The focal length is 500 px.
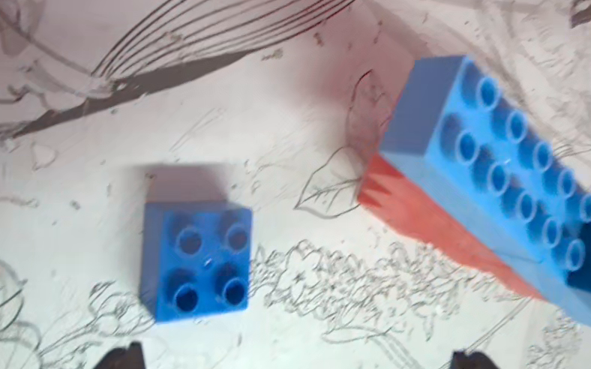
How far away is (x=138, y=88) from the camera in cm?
16.8

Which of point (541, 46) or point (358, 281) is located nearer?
point (358, 281)

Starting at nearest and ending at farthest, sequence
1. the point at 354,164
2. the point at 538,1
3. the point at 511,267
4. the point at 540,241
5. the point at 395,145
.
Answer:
the point at 395,145, the point at 540,241, the point at 511,267, the point at 354,164, the point at 538,1

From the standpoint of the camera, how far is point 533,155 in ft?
0.508

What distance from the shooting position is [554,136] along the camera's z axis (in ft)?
0.980

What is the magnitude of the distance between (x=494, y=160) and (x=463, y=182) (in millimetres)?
12

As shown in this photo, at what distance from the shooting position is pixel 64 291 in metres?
0.165

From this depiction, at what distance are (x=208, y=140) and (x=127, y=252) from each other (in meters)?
0.044

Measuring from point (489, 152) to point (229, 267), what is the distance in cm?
8.8

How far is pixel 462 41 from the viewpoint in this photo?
0.817ft

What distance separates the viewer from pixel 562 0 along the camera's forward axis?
292mm

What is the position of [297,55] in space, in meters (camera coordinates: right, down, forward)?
(0.000, -0.049, 0.199)

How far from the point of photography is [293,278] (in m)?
0.210

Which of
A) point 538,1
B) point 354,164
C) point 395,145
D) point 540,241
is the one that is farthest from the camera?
point 538,1

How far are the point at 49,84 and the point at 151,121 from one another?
33 mm

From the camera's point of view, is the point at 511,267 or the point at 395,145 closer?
the point at 395,145

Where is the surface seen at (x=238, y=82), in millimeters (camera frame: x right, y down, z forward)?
(-22, -37, 187)

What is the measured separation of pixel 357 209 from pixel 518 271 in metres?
0.067

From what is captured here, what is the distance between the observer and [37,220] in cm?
15.8

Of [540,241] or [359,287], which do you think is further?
[359,287]

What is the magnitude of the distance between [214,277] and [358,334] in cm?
8.7

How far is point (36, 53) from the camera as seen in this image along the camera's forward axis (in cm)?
15.1

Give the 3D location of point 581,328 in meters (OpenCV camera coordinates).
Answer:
(0.176, 0.080, 0.326)
